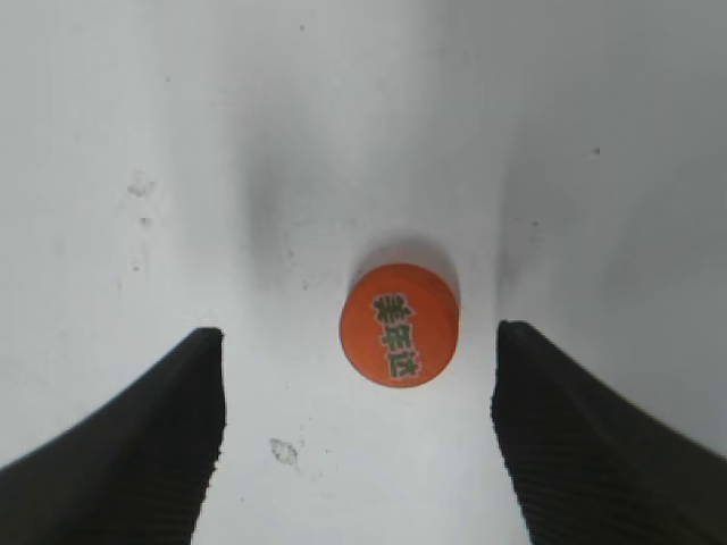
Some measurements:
<question>how far away is the cap near (399, 325) from the camera in this shot
Measure in millimeters.</question>
<answer>124 millimeters.</answer>
<question>What distance separates the spot at pixel (539, 279) from the camera? Measure in millimeters.</question>
<answer>130 millimeters.</answer>
<question>Distance from camera to the spot at pixel (645, 200): does it exceed 190 millimeters? (Y/N)</question>
<answer>N.</answer>
<question>How far from the camera would you say the spot at pixel (549, 503) is? Measure in millimeters.</question>
<answer>92 millimeters.</answer>
